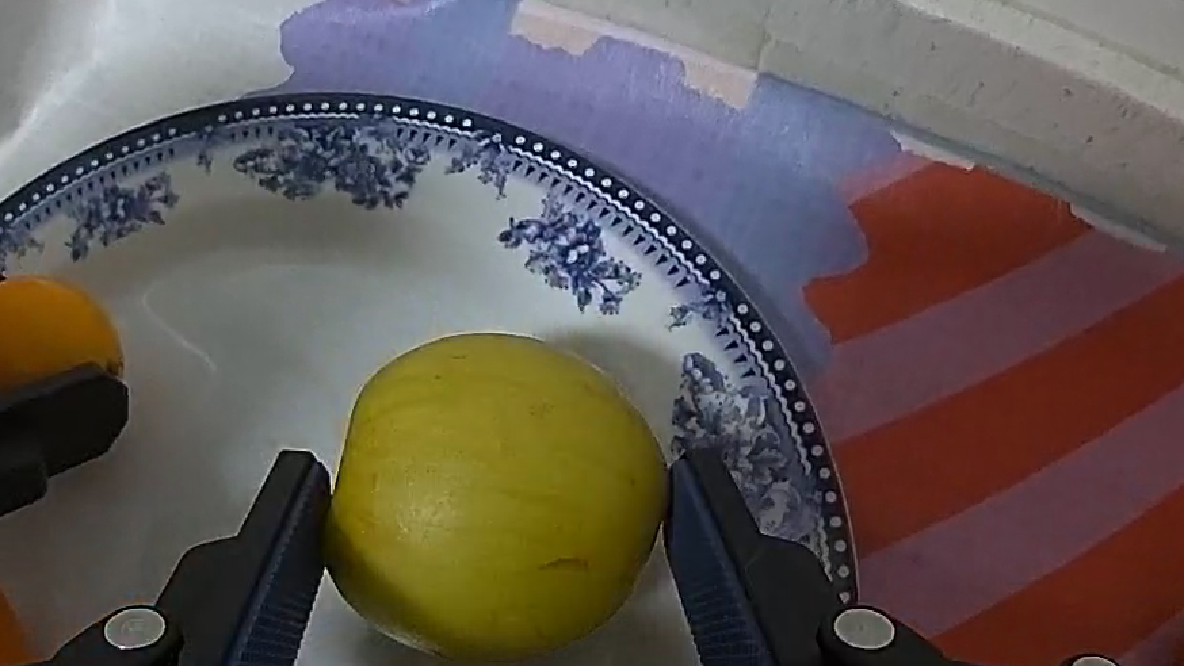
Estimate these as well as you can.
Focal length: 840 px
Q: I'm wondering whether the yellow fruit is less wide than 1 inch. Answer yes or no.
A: No.
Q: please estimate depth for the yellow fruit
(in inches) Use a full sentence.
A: By my estimate, the yellow fruit is 3.9 inches from the camera.
